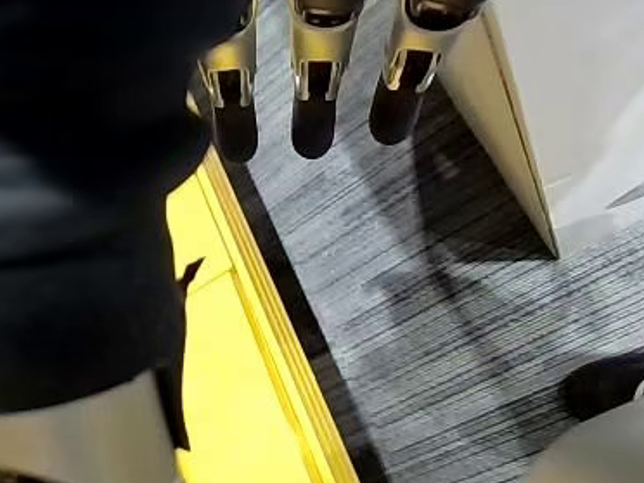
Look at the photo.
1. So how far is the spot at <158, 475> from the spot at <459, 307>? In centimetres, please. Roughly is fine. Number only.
53
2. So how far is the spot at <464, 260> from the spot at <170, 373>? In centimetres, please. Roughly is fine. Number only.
53
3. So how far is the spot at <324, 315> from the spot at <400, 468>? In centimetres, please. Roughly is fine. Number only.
19
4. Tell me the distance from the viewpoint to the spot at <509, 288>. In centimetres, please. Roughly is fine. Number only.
55
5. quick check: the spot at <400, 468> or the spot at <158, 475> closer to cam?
spot at <158, 475>
